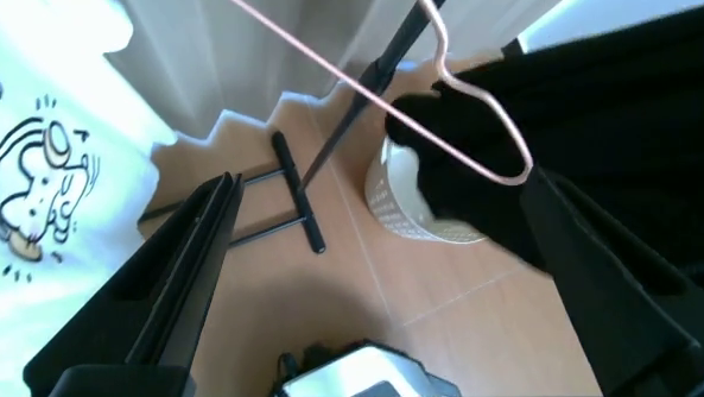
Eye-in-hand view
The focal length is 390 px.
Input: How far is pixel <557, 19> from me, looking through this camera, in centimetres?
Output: roughly 131.2 centimetres
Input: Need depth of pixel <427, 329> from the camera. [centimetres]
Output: roughly 127.5 centimetres
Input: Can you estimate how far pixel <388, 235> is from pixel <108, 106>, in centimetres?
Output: roughly 93.0 centimetres
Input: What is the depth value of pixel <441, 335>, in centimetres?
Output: roughly 128.3 centimetres
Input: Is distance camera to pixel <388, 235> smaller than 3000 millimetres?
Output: yes
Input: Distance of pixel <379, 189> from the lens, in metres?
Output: roughly 1.089 metres
